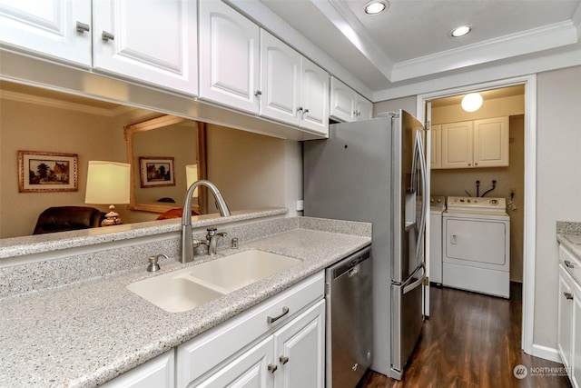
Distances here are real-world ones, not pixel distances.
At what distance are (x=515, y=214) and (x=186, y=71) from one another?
166 inches

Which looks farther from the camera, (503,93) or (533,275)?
(503,93)

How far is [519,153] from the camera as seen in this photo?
351cm

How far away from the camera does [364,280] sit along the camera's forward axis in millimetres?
1748

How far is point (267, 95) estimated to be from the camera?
1471 millimetres

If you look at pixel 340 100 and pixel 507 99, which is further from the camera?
pixel 507 99

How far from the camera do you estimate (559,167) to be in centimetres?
196

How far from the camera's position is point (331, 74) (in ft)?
6.69

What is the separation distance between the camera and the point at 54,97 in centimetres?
332

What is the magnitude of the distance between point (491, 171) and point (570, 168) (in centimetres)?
191

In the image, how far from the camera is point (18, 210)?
3109mm

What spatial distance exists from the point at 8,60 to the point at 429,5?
2.03m

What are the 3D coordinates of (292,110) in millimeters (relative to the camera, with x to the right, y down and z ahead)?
(14, -511, 1640)

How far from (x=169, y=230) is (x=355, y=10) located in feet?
5.59

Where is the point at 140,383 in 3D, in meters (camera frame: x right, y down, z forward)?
(-0.36, 0.45, 0.64)

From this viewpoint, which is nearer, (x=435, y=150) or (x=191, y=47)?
(x=191, y=47)

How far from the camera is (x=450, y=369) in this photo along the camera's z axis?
187cm

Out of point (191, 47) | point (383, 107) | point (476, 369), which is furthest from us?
point (383, 107)

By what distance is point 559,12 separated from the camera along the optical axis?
1.70m

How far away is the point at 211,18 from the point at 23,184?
135 inches

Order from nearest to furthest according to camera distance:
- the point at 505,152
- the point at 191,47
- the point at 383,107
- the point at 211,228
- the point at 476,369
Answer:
the point at 191,47 → the point at 211,228 → the point at 476,369 → the point at 383,107 → the point at 505,152

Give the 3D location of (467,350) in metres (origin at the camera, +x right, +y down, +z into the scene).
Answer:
(1.37, 1.21, 2.08)

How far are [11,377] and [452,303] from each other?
3.40m
